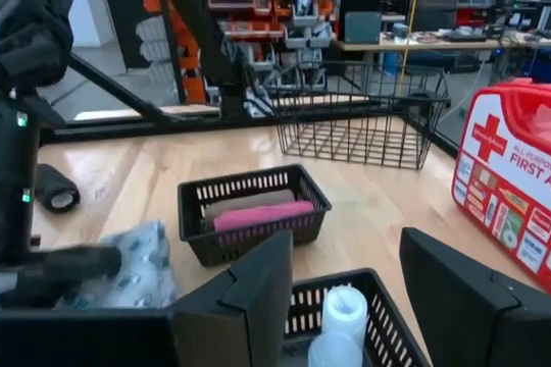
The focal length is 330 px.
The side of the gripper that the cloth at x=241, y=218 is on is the left.
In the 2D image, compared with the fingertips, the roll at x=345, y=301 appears lower.
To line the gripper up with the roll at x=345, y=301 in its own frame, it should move 1cm right and 10cm down.
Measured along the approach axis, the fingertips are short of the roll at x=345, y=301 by 10cm.
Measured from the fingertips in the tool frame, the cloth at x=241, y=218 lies 9cm left, 10cm down and 22cm forward.
